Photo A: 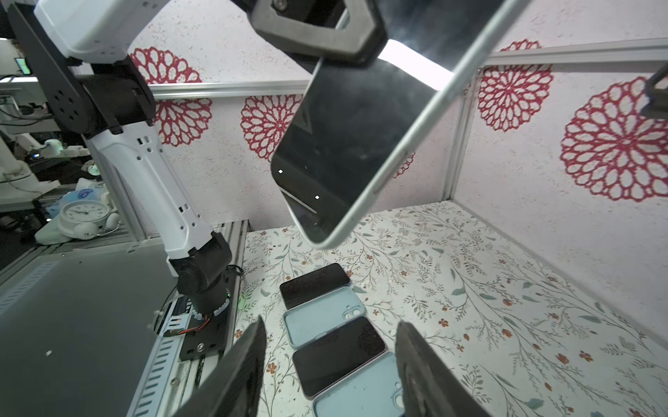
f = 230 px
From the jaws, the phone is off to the right as seen in the photo.
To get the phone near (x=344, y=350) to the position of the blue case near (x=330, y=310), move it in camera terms 0.024 metres left, 0.032 metres up and 0.069 metres forward.
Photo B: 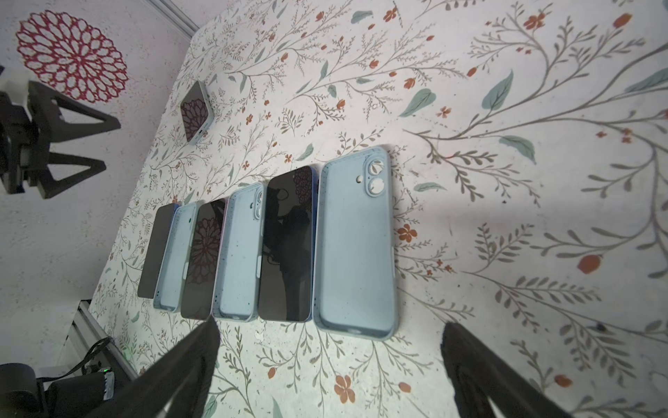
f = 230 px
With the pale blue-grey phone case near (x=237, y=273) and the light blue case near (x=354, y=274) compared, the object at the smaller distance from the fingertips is the light blue case.
